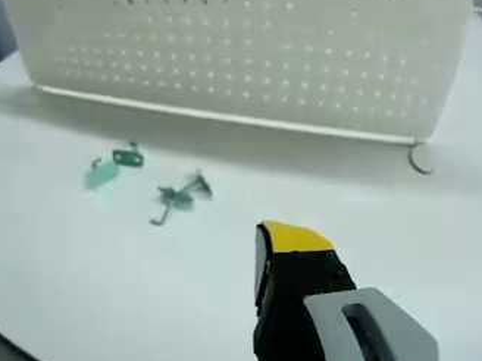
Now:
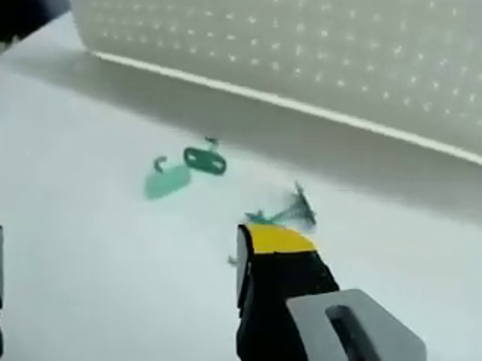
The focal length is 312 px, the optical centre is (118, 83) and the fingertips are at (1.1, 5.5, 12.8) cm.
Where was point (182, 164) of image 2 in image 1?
[112, 162]
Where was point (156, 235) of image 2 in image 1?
[96, 214]
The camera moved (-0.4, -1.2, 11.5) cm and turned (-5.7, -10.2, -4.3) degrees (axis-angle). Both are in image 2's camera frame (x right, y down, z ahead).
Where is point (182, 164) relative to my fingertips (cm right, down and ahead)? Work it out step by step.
Same point in image 1: (112, 162)
Lens distortion: small
With the camera's turn undone = (112, 162) rotated by (5.7, 10.2, 4.3) degrees = (163, 132)
Parallax in y = 132 - 164 = -32 px
Pixels from centre = 132 - 83 = 49 px
Depth = (focal length × move down - pixels from centre × move ahead) / parallax = (312 × (-1.2) - 49 × 11.5) / (-32) = (-374.4 - 563.5) / (-32) = -937.9 / (-32) = 29.3 cm
Right of the camera ≈ 6.2 cm
Down from the camera ≈ 8.0 cm
Offset = (right, down, depth) - fingertips = (6.2, 8.0, 29.3) - (1.1, 5.5, 12.8) = (5.1, 2.5, 16.5) cm
Between the fingers? no
